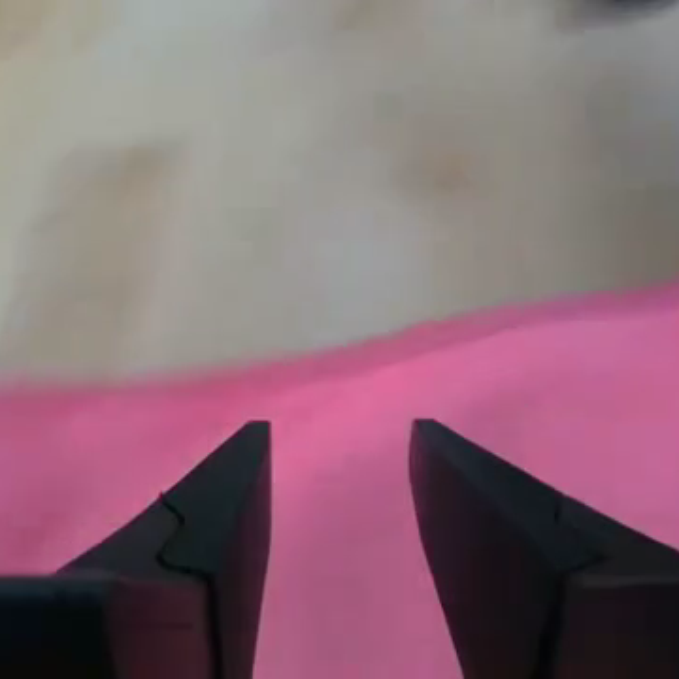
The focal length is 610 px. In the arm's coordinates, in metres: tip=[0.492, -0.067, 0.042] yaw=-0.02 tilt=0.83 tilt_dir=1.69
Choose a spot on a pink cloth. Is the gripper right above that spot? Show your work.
Pink cloth: at (625, 415)
Where the gripper would land: (358, 504)
Gap right in the image ≈ 0.066 m
Gap up in the image ≈ 0.017 m
Image right, in the arm's axes = (cos(yaw), sin(yaw)) = (cos(-0.02), sin(-0.02)) = (1.000, -0.020)
Image up, in the arm's axes = (-sin(yaw), cos(yaw)) = (0.020, 1.000)
Move = gap right × image right + gap up × image up = 0.066 × (1.000, -0.020) + 0.017 × (0.020, 1.000) = (0.066, 0.016) m
Target = tip + move = (0.492, -0.067) + (0.066, 0.016) = (0.558, -0.051) m
Distance to move = √(0.066² + 0.016²) = 0.068 m
Lined up (within 0.02 m)? 0.068 ≥ 0.02, so no
